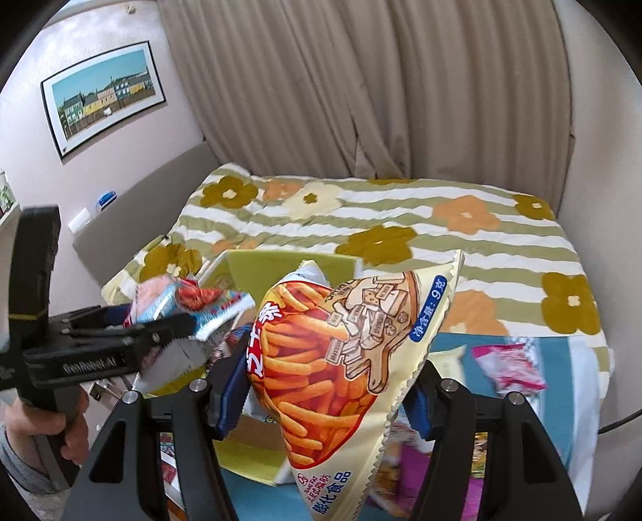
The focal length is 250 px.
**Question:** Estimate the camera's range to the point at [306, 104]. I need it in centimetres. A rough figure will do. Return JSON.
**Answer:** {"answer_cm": 106}

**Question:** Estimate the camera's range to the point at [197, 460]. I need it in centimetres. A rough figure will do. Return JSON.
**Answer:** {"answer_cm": 4}

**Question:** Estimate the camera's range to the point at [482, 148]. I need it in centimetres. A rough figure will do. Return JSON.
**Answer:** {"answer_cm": 91}

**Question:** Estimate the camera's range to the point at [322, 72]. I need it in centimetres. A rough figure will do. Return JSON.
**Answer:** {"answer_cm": 88}

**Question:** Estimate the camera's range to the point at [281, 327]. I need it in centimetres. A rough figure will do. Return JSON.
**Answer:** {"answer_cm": 9}

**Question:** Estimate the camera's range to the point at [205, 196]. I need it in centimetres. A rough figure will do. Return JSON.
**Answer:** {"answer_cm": 109}

